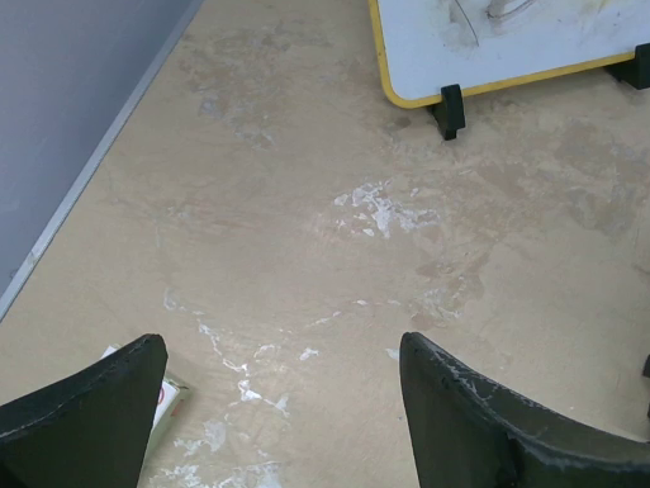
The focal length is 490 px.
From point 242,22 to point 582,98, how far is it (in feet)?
0.935

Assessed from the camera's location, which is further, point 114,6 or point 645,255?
point 114,6

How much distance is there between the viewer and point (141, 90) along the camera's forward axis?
42.4 centimetres

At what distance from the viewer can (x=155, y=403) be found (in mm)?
134

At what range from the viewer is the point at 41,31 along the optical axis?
0.330 metres

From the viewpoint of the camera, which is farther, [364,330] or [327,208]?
[327,208]

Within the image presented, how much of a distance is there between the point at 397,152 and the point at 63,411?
0.332 meters

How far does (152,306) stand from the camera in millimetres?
352

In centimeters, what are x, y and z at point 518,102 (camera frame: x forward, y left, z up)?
(39.4, -15.2, 11.1)

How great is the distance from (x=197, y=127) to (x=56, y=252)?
0.480 ft

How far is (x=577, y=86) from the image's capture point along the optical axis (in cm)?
39.6

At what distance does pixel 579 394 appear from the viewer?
32.4cm

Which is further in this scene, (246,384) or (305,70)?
(305,70)

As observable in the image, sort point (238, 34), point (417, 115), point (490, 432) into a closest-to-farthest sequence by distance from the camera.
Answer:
point (490, 432)
point (417, 115)
point (238, 34)

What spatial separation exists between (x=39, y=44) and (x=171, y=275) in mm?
182

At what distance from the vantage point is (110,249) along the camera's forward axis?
0.367m

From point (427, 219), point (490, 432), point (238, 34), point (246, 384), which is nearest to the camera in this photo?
point (490, 432)

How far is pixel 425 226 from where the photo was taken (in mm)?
364

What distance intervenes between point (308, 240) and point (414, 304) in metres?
0.089

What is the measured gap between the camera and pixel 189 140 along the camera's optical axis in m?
0.394

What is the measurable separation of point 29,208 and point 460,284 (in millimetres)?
333

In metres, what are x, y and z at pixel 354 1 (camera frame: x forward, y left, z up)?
(0.430, -0.025, 0.208)

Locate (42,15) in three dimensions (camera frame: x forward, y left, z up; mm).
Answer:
(327, 190, 153)
